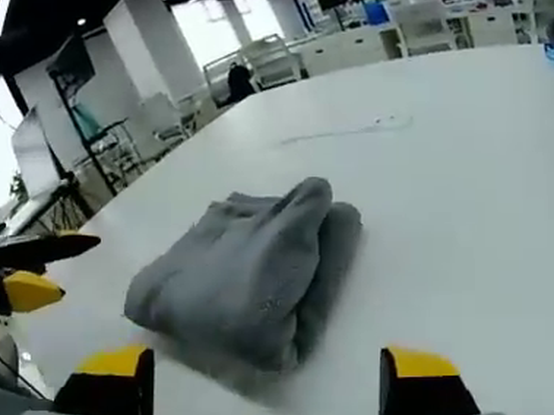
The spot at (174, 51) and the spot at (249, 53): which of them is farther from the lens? spot at (174, 51)
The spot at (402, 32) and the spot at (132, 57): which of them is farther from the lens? spot at (132, 57)
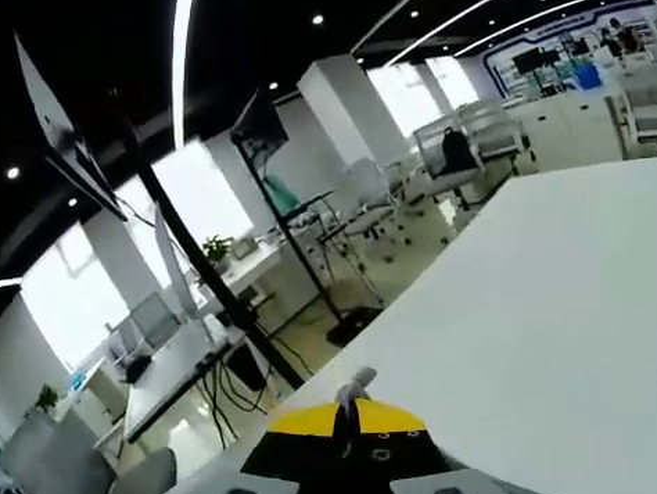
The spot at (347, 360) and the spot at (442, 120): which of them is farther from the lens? spot at (442, 120)
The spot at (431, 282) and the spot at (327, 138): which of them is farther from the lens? spot at (327, 138)
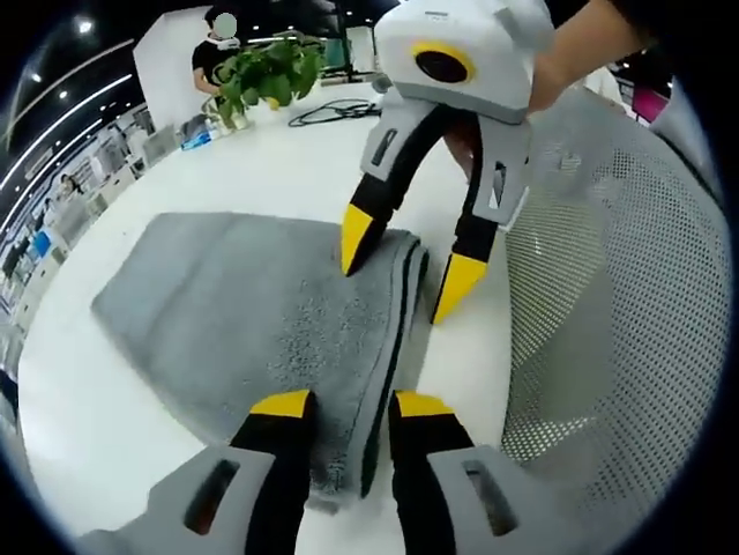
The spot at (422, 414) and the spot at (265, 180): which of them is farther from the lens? spot at (265, 180)
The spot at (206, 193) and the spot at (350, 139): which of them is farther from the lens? spot at (350, 139)
